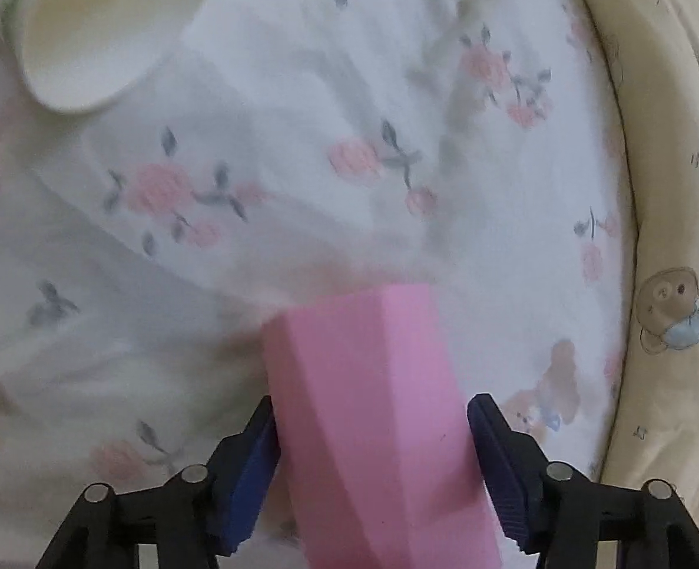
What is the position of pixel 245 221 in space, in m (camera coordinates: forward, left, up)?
(0.118, 0.035, 0.021)

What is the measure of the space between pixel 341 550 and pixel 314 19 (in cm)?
18.6

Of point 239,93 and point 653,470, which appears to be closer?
point 239,93

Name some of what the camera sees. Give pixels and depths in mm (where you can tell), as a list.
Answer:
- pink faceted cup [380, 448]: 81 mm
- green-lettered paper cup [98, 6]

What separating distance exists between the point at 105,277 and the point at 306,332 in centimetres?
7.3

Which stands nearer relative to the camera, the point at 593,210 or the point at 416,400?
the point at 416,400

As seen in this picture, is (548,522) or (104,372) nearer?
(548,522)

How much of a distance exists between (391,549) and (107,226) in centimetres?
12.8

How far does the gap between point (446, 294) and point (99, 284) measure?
12.6cm

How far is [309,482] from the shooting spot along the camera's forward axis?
8.8 centimetres

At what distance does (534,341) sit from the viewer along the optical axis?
0.483ft

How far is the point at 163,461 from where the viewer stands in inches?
4.22

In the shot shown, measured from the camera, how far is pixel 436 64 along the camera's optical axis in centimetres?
13.6

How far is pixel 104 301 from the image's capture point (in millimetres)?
102

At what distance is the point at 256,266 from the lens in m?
0.119

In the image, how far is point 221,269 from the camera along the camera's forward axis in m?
0.116

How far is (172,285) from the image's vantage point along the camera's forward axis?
11.0cm

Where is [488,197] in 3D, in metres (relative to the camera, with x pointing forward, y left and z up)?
(0.139, -0.056, 0.036)
